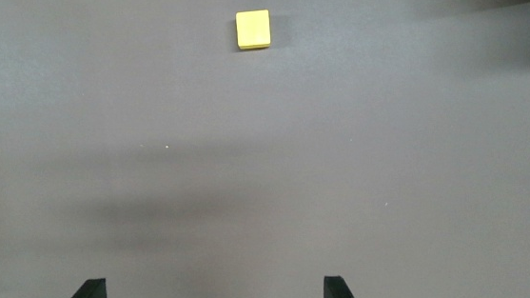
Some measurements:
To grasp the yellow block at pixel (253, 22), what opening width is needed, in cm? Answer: 4.9cm
